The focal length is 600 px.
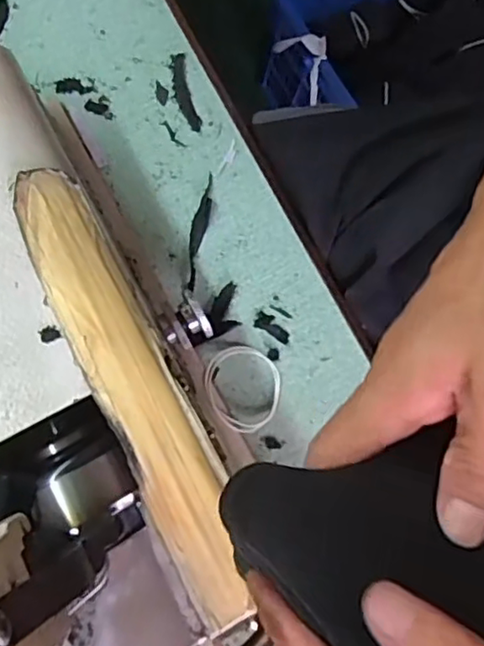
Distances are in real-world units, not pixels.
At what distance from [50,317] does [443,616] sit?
20.2 cm

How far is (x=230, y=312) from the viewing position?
0.46 meters

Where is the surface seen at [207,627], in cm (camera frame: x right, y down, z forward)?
(-1.8, 13.6, 30.2)

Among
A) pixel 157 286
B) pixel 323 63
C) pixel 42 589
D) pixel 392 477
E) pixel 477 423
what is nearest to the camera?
pixel 42 589

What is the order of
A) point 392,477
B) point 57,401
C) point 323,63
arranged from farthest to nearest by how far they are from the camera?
point 323,63 > point 57,401 > point 392,477

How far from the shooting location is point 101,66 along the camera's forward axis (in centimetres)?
46.7

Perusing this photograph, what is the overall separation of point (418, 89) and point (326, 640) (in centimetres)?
116.4

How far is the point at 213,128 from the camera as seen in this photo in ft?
1.54

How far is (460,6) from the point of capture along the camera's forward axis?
3.696 ft

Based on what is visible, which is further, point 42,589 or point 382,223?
point 382,223

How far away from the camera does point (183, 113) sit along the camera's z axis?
18.51 inches

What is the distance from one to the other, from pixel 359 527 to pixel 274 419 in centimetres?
19.6

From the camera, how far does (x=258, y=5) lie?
1370mm

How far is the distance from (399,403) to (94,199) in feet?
0.94

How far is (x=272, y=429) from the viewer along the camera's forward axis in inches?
17.72

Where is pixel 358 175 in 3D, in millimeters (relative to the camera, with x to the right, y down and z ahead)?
(90, -117, 478)

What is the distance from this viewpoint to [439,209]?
443 millimetres

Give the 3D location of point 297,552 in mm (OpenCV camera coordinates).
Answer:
(18, 84, 250)

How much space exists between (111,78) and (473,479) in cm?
38.9

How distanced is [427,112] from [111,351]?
0.32m

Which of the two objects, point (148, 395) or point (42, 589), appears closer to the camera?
point (42, 589)

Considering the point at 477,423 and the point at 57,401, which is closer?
the point at 477,423

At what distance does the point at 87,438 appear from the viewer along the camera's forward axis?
1.071 ft
